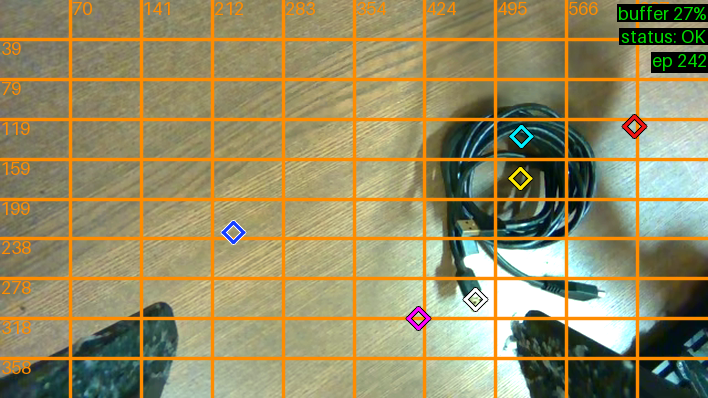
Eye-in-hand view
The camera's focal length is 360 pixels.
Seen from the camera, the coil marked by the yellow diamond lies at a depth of 30.7 cm.
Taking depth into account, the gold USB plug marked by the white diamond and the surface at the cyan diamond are 13.7 cm apart.
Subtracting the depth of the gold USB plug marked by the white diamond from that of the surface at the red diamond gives 5.5 cm.
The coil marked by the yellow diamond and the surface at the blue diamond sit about 23.8 cm from each other.
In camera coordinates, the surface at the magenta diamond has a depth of 28.7 cm.
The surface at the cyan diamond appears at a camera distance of 29.3 cm.
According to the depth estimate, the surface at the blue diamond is 25.8 cm from the camera.
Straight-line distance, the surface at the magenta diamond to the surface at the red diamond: 27.2 cm.
